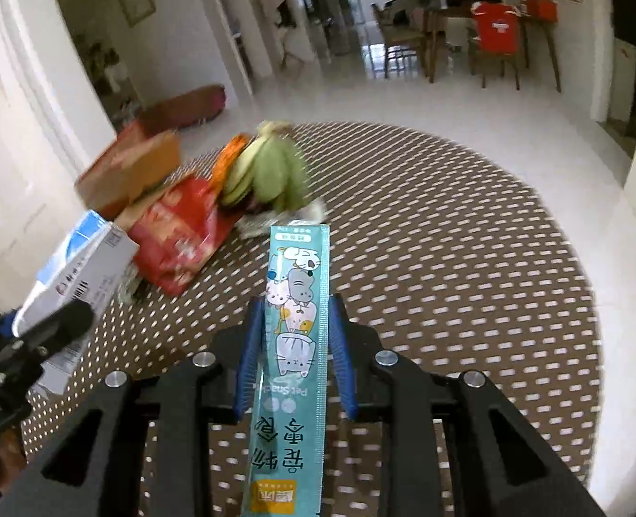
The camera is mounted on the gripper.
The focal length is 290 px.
pixel (60, 136) depth value (cm) ... 100.7
pixel (276, 183) observed depth (cm) ... 22.6
viewer distance to pixel (321, 183) (cm) ... 27.6
nearest pick (pixel (231, 11), pixel (365, 374)) ... pixel (365, 374)
Euclidean distance pixel (316, 137) to pixel (276, 183) (cm) ... 14.8
3D dist pixel (426, 381) to pixel (365, 374) (cm) ... 1.8
distance camera to pixel (426, 381) (cm) ... 7.5
pixel (316, 137) distance to camera (cm) ... 34.0
